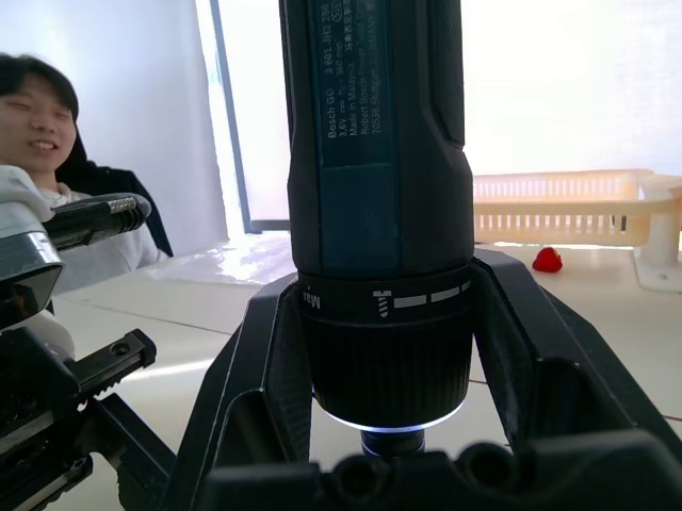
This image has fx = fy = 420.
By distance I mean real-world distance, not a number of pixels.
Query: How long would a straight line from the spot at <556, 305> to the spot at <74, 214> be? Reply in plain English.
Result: approx 5.5 inches
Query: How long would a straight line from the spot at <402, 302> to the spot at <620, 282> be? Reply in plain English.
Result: approx 18.6 inches
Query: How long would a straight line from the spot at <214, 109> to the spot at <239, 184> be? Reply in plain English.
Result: approx 7.0 inches
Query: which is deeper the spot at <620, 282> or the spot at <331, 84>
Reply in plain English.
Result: The spot at <620, 282> is farther.
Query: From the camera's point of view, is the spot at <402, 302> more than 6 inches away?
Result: no
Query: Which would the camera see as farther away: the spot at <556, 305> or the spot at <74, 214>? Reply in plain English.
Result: The farther one is the spot at <74, 214>.
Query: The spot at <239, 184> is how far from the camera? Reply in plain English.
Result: I'd say 38.3 inches.
